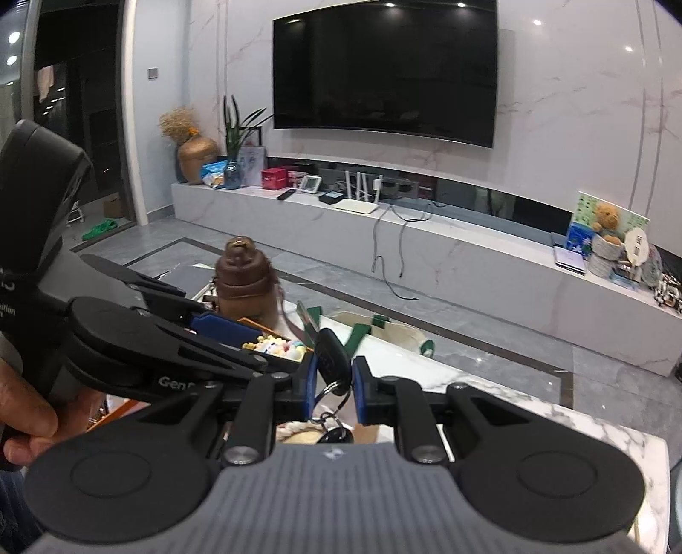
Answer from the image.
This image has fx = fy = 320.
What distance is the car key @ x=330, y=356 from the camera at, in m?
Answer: approximately 0.14 metres
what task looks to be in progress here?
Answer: picking up keys
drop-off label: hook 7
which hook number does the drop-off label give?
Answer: The label gives hook 7.
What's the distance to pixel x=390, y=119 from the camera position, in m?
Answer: approximately 1.30 metres
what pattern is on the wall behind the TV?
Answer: grey marble veining
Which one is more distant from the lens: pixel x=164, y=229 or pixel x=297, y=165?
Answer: pixel x=164, y=229
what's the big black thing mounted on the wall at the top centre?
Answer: It's a large flat-screen TV.
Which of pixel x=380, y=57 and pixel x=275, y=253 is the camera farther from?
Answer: pixel x=275, y=253
